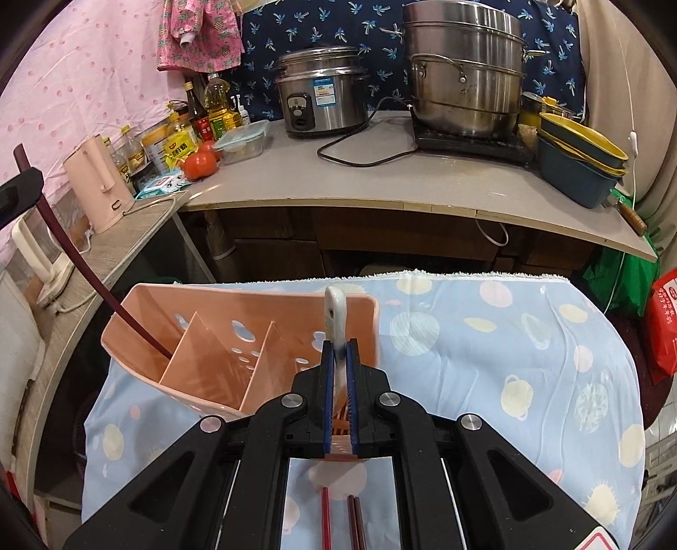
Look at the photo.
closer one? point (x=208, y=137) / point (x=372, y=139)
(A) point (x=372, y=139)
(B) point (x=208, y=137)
(A) point (x=372, y=139)
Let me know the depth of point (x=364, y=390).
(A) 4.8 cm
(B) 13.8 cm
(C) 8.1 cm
(C) 8.1 cm
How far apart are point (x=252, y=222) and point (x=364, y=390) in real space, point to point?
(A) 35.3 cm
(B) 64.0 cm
(B) 64.0 cm
